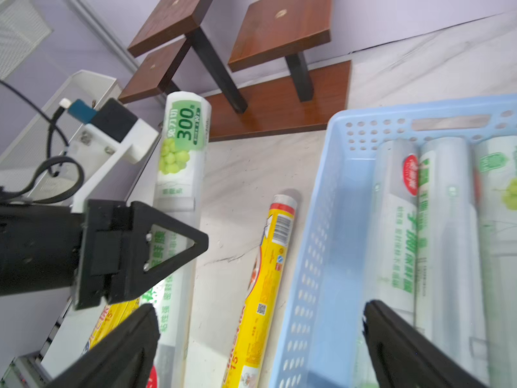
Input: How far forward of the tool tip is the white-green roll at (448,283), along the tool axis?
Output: 0.081 meters
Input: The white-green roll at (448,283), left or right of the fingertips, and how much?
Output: 0.173 meters to the right
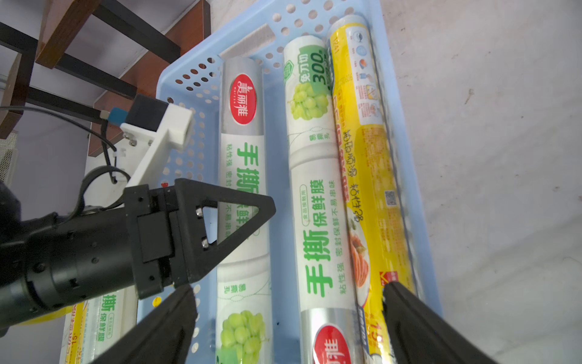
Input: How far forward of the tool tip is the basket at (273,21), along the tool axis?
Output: 0.171 meters
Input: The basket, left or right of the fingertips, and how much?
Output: 0.015 meters to the left
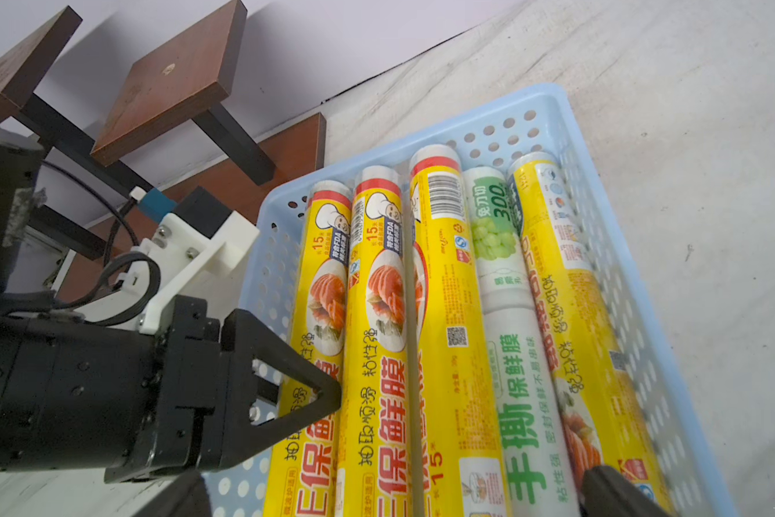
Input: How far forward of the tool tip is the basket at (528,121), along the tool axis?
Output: 0.239 meters
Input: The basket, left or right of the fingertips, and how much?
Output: 0.098 meters to the right
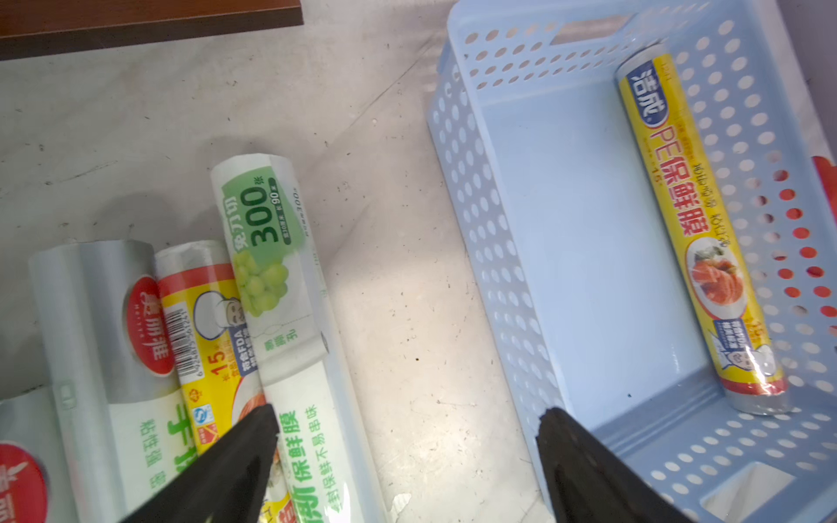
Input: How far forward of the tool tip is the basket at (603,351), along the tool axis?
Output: 0.128 meters
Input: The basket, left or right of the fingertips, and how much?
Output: 0.164 meters to the right
